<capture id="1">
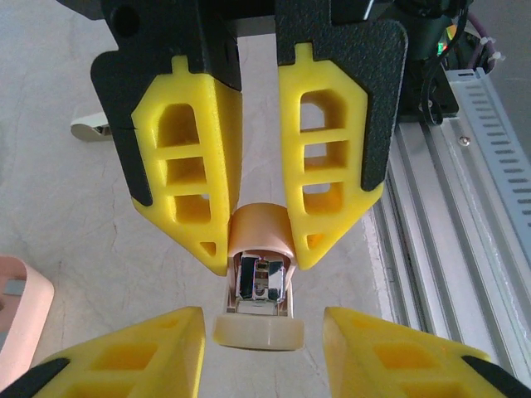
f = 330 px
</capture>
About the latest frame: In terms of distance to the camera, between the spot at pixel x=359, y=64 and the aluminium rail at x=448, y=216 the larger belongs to the aluminium rail at x=448, y=216.
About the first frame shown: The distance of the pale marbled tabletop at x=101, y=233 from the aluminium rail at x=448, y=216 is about 31.3 cm.
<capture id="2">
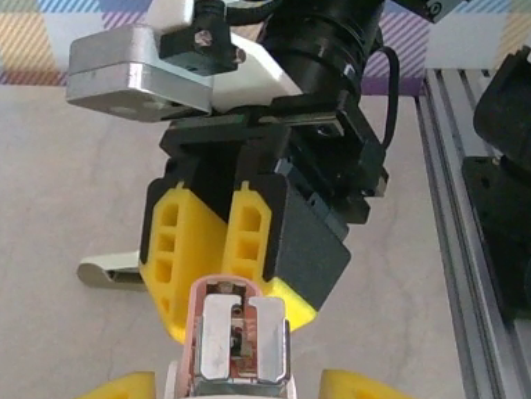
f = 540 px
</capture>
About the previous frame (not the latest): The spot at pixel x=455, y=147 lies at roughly 32.1 cm from the camera.
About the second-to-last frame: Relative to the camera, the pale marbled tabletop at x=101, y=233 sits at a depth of 29.5 cm.
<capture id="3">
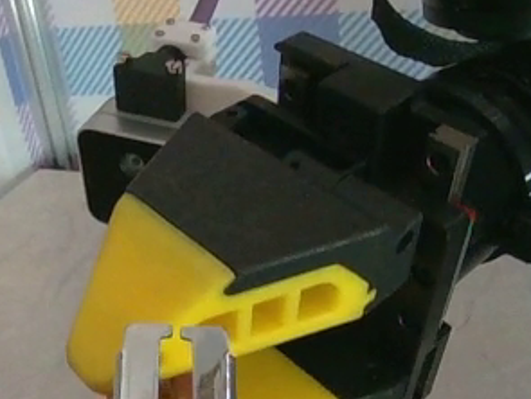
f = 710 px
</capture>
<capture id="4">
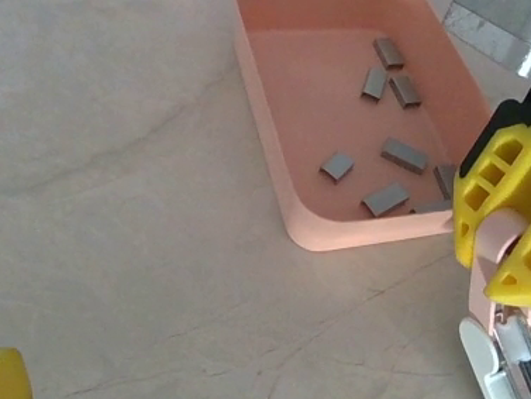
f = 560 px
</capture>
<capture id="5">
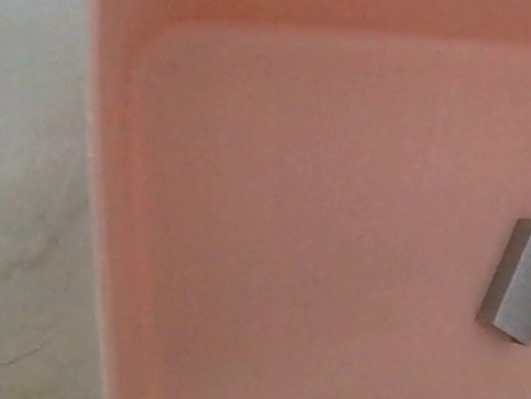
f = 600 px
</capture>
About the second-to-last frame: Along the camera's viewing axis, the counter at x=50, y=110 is 30.8 cm out.
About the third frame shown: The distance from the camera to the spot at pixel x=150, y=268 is 14.1 cm.
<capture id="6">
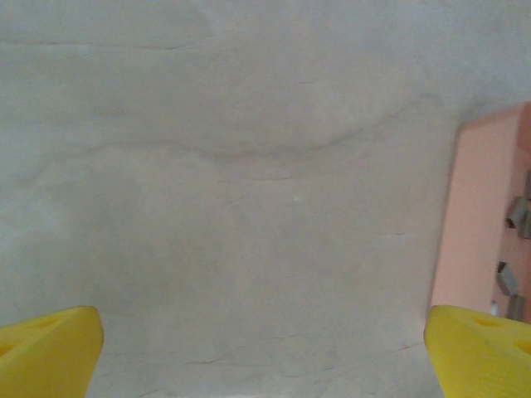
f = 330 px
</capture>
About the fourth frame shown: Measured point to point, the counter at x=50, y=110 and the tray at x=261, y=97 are 11.8 cm apart.
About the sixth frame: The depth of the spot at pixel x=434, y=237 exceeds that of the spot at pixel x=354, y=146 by 3.2 cm.
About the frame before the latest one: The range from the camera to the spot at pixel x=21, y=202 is 10.7 cm.
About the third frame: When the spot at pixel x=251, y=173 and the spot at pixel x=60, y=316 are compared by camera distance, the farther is the spot at pixel x=60, y=316.
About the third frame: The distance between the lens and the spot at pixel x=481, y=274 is 58.8 cm.
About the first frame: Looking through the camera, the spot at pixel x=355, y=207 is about 8.6 cm away.
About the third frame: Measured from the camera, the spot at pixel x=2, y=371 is 52.6 cm away.
